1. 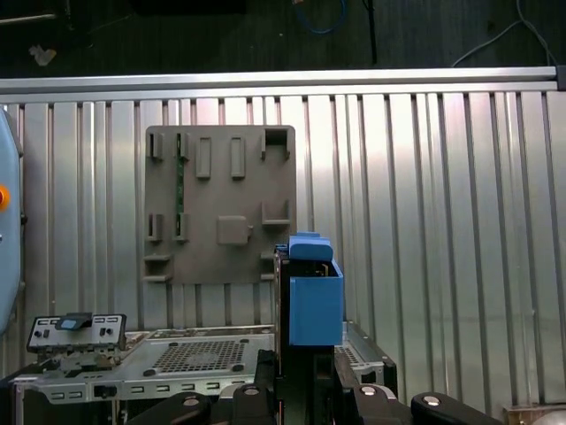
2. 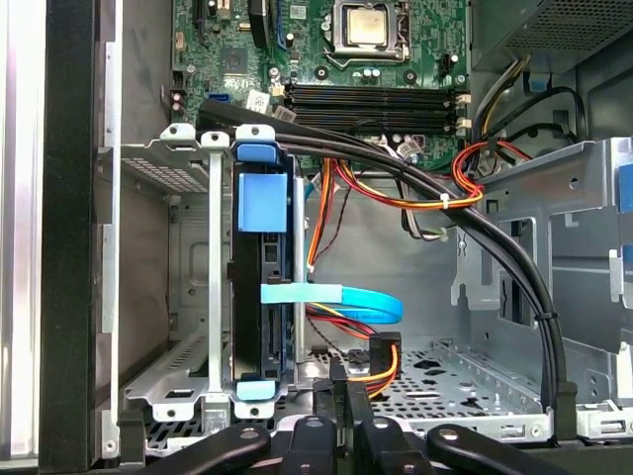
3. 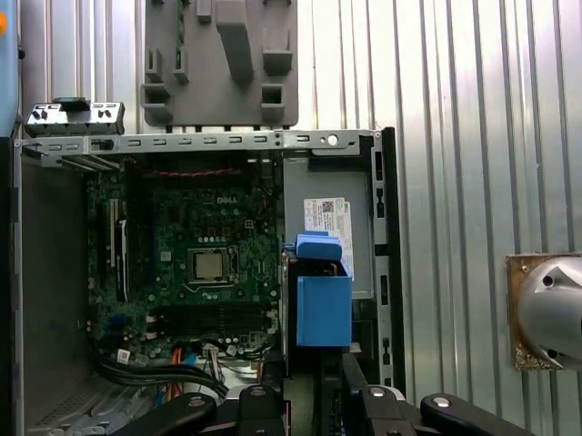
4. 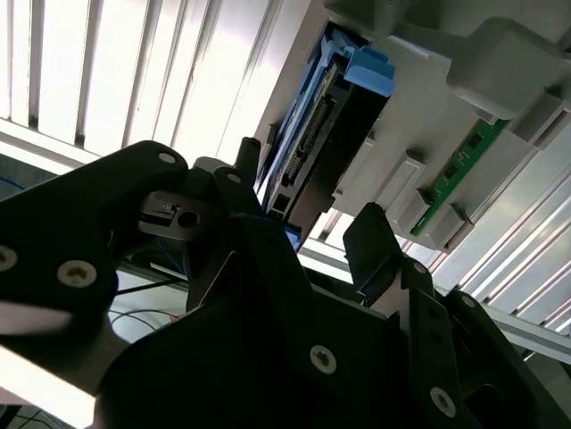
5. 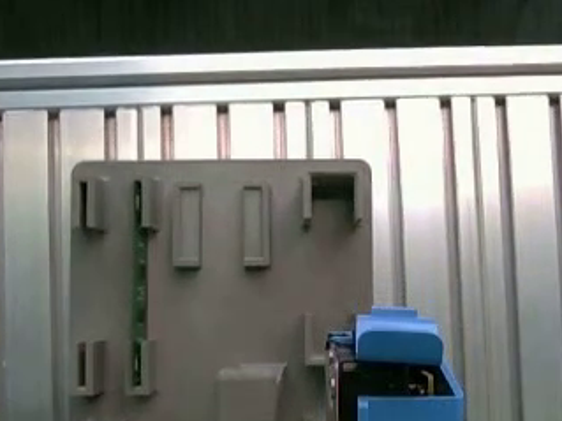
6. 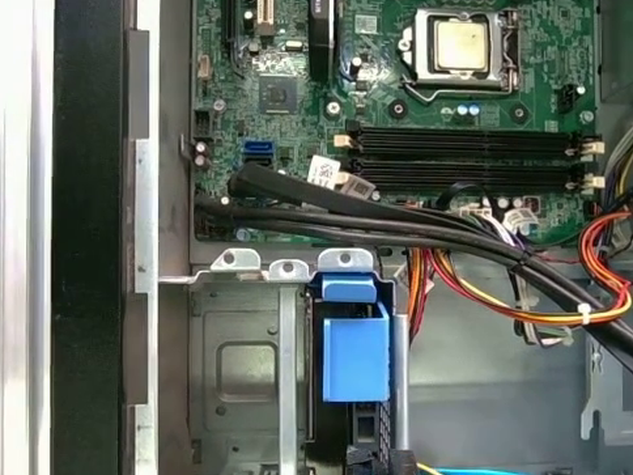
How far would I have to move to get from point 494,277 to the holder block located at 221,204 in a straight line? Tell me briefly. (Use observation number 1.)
Around 15.8 inches.
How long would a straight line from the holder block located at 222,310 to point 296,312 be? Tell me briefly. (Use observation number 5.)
My estimate is 2.0 inches.
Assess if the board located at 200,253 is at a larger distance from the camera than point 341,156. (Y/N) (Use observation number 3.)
Y
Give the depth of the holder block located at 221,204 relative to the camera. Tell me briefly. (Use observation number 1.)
The depth is 18.8 inches.
